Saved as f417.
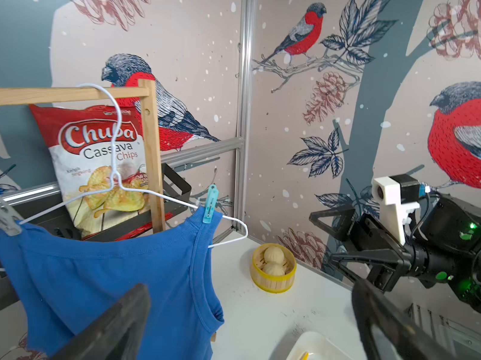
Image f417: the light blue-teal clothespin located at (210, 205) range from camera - 31 cm
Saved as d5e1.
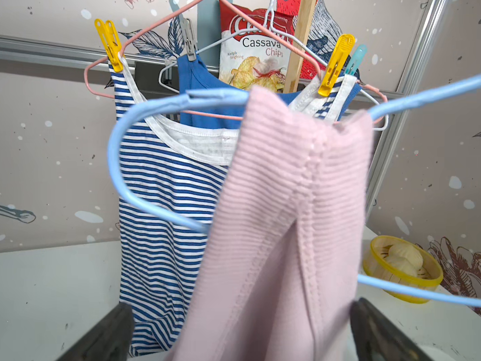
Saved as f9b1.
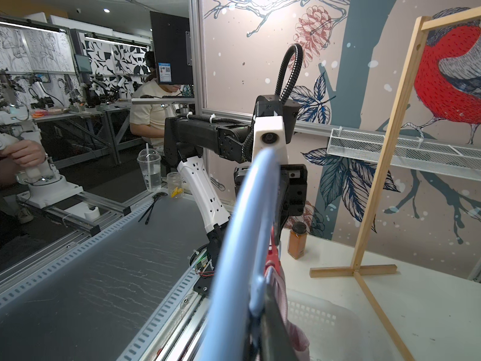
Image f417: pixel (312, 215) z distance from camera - 35 cm
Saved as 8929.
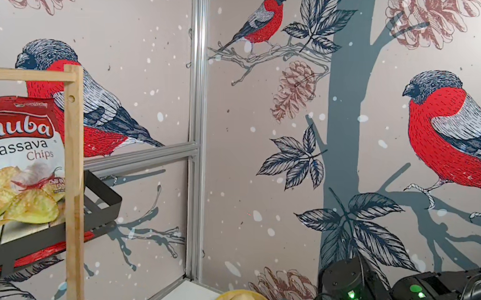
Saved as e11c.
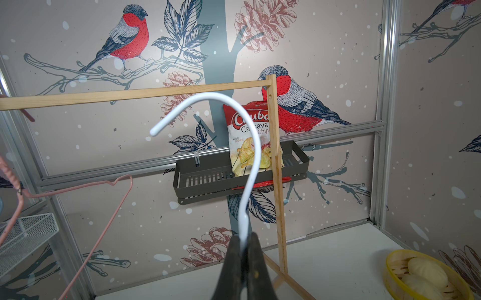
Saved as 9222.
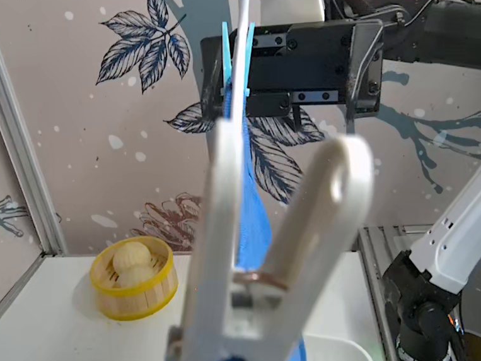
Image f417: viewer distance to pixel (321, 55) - 63 cm
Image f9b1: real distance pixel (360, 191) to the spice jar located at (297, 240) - 28 cm
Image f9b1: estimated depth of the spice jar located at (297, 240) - 62 cm
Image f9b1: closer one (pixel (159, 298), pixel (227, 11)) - pixel (159, 298)
